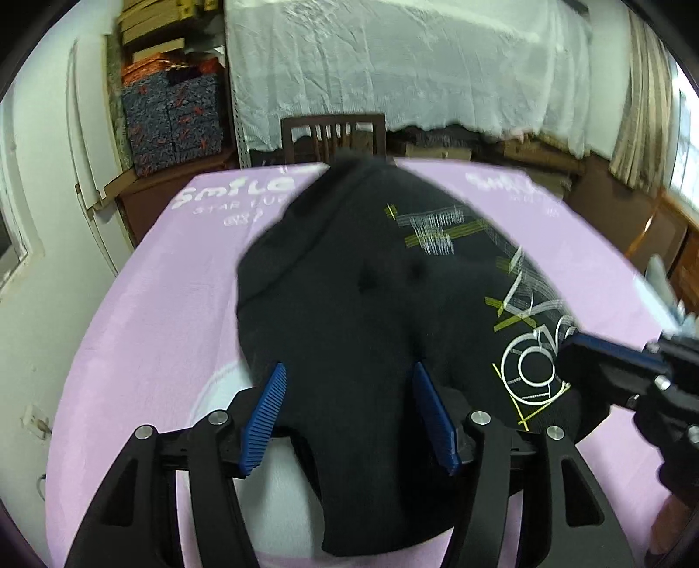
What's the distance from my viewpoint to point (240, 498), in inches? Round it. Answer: approximately 5 in
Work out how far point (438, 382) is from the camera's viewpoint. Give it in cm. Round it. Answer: approximately 10 cm
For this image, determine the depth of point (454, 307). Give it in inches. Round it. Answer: approximately 5 in
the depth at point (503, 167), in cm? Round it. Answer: approximately 110 cm
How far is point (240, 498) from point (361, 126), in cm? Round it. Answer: approximately 102 cm
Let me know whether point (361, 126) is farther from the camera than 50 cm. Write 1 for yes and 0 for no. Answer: 1
